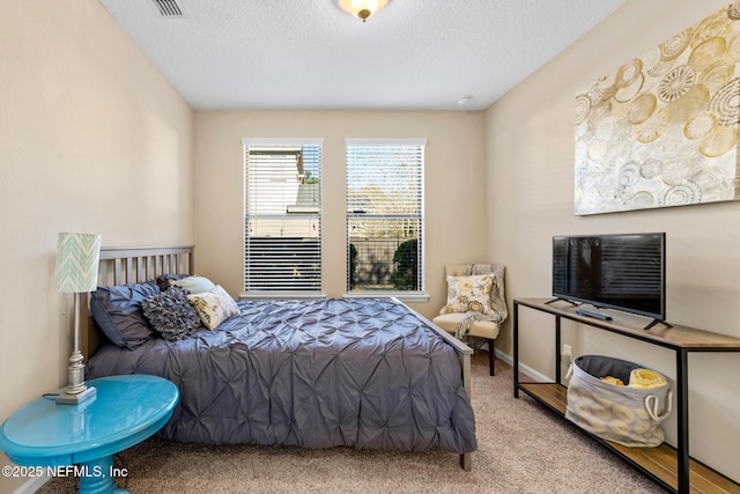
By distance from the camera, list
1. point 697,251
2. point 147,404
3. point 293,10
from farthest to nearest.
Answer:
1. point 293,10
2. point 697,251
3. point 147,404

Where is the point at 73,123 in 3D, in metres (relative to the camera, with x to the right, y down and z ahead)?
(-1.74, -0.73, 1.89)

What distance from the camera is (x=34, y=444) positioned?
3.86ft

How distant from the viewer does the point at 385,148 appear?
3898mm

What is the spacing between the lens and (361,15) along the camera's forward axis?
80.7 inches

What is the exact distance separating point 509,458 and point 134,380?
2145mm

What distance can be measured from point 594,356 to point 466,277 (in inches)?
60.4

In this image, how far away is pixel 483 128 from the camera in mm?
3895

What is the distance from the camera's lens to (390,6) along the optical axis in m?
2.14

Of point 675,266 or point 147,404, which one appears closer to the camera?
point 147,404

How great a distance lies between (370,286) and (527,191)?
201cm

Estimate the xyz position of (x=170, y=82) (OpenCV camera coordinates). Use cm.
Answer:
(-192, -158, 309)

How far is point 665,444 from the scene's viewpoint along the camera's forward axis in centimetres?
185

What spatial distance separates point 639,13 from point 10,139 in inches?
141

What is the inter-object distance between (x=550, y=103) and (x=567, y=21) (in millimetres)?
654

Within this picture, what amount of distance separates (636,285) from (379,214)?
8.53 feet

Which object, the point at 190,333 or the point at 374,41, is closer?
the point at 190,333

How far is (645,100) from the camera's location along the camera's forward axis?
1971 mm

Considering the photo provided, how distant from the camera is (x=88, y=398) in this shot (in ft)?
4.94

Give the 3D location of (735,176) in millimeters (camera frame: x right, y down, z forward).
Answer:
(1783, -344, 1562)

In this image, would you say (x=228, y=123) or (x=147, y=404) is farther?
(x=228, y=123)

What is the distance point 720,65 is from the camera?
1.61 metres

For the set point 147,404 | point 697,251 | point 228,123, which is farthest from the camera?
point 228,123
